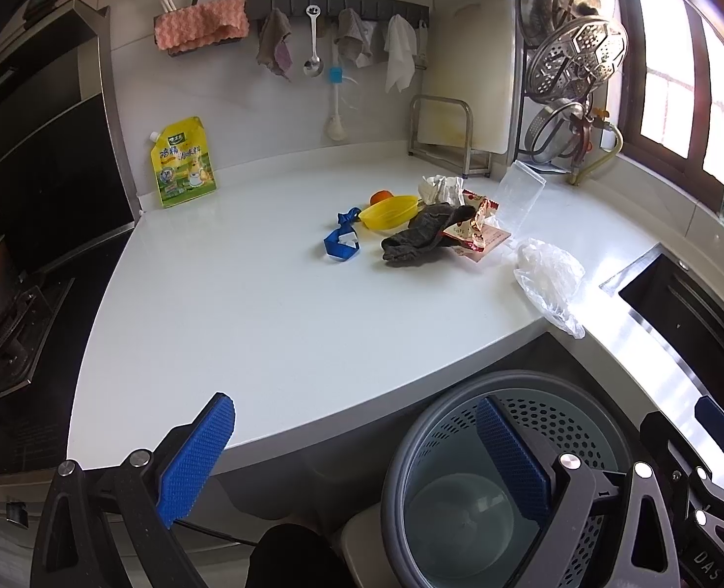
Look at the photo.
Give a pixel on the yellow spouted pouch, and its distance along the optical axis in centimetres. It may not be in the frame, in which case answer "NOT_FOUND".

(184, 163), 50.5 cm

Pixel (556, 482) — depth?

5.7 cm

